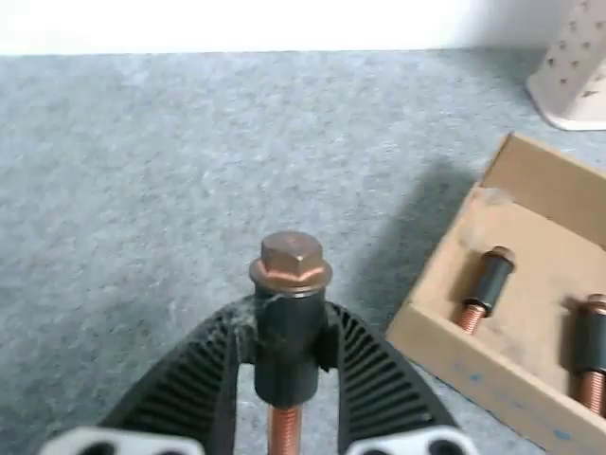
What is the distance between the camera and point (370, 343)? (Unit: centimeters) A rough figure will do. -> 11 centimeters
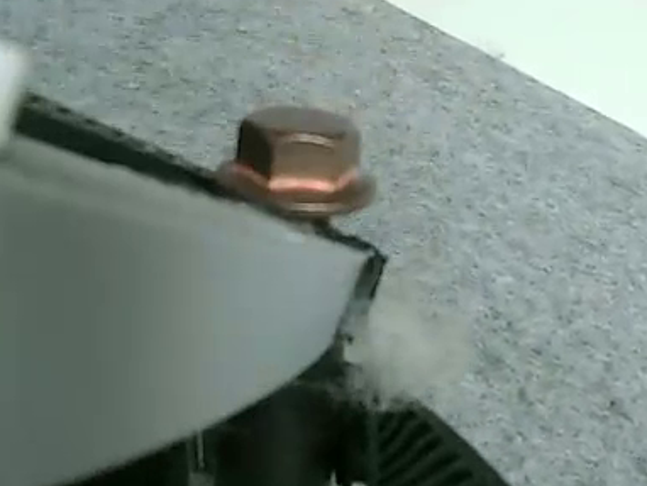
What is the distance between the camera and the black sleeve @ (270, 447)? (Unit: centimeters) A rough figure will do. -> 11 centimeters
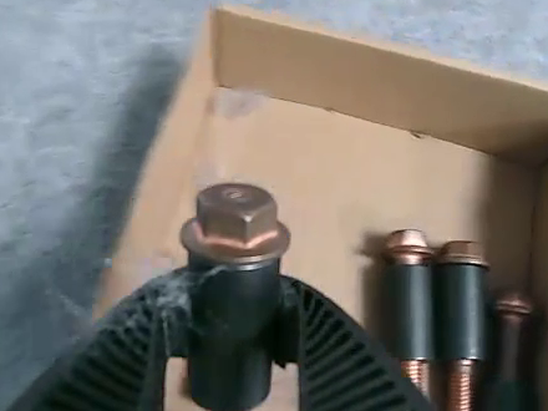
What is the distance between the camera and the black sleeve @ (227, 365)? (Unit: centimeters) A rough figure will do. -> 12 centimeters
